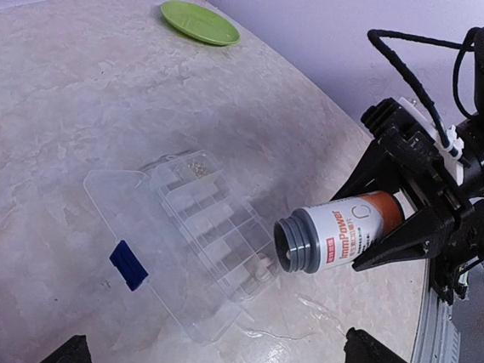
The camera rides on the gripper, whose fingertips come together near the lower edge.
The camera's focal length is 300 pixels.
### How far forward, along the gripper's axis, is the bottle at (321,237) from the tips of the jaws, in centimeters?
It's 10.7 centimeters.

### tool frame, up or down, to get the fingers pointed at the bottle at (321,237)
You'd move down.

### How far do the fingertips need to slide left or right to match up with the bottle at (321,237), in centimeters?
Approximately 7.4 centimeters right.

